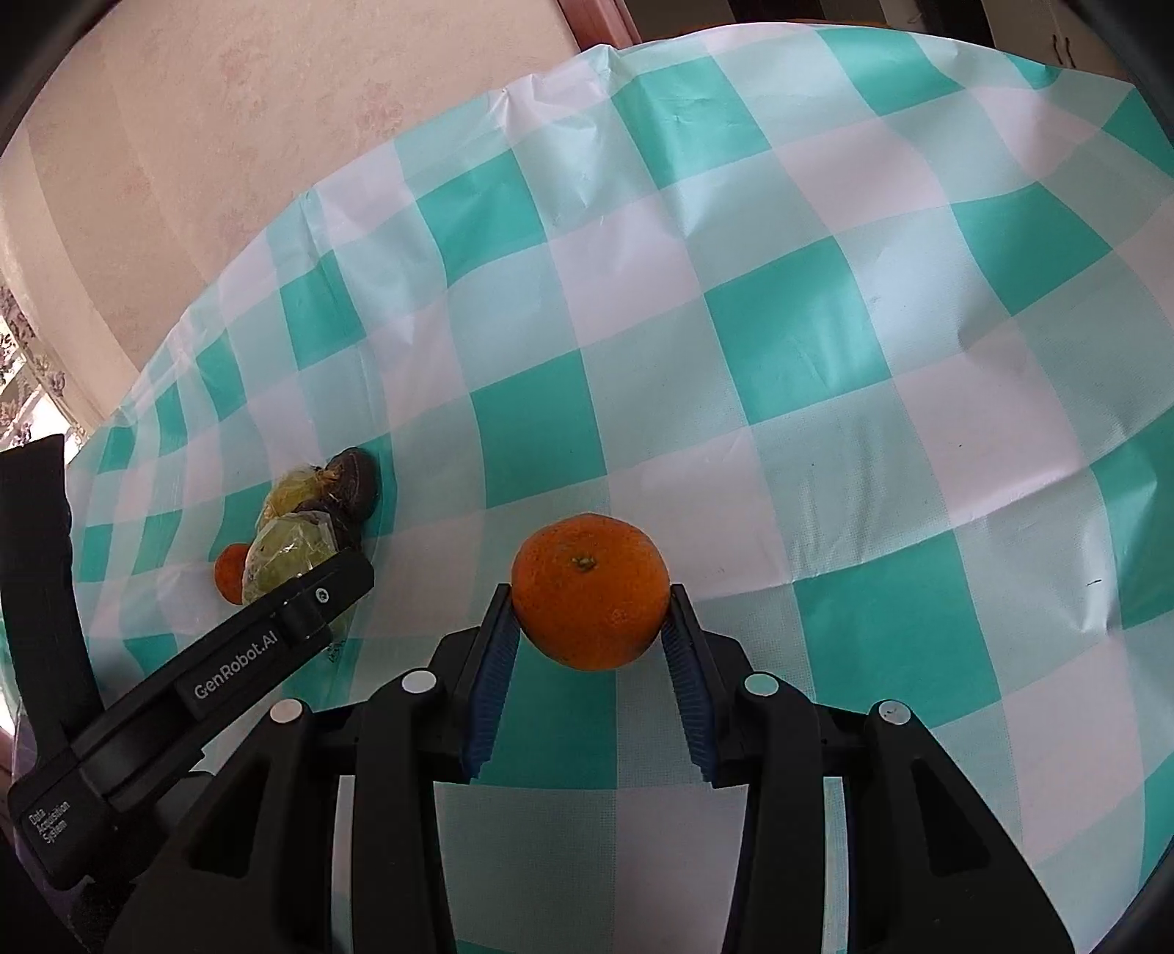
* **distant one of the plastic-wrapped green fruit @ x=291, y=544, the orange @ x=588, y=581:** the plastic-wrapped green fruit
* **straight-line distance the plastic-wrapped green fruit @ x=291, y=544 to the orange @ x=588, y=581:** 0.136 m
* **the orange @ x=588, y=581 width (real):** 0.039 m
